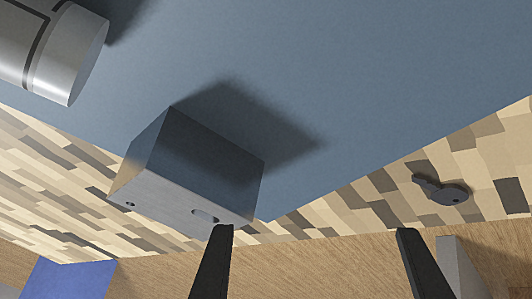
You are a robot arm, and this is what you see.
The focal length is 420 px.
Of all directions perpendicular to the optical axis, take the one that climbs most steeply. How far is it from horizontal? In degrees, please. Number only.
55

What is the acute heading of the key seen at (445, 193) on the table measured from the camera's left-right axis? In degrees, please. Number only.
30

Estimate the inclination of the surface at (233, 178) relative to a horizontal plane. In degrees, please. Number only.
90

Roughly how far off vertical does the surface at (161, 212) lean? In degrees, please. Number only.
90

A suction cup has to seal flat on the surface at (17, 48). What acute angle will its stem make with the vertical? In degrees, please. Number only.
35

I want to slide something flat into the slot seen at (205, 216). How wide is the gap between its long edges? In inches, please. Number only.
0.4

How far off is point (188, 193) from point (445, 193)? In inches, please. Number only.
6.4

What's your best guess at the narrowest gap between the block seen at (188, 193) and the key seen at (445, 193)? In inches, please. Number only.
3.7

